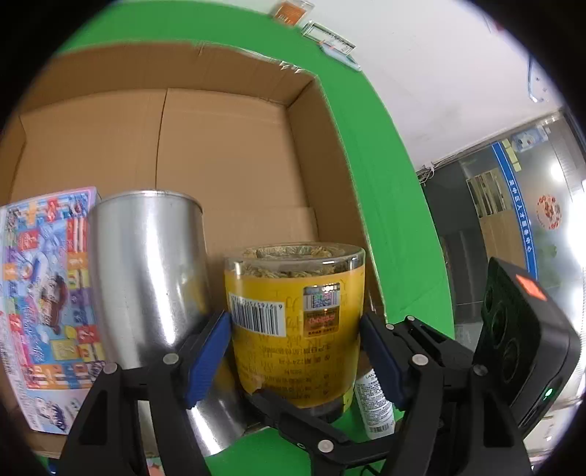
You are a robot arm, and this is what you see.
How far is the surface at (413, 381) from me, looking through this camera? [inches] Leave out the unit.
2.5

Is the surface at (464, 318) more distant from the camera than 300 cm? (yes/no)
no

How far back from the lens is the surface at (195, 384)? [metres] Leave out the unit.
0.067

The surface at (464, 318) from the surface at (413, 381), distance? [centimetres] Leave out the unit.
255.6

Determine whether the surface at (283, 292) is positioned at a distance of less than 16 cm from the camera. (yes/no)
yes

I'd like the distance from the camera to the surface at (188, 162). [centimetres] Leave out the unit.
19.3

